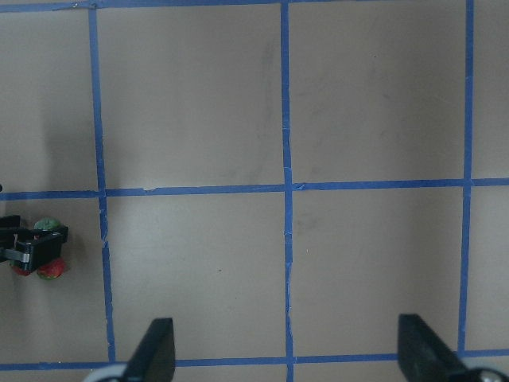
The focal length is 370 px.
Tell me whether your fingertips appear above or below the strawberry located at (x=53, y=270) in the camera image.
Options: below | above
below
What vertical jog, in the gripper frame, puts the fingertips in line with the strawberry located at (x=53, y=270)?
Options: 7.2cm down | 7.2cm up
7.2cm down
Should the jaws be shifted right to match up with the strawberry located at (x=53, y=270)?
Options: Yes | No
No
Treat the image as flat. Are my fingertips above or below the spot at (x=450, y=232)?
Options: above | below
below
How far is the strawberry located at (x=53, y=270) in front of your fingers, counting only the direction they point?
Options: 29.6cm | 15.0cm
29.6cm
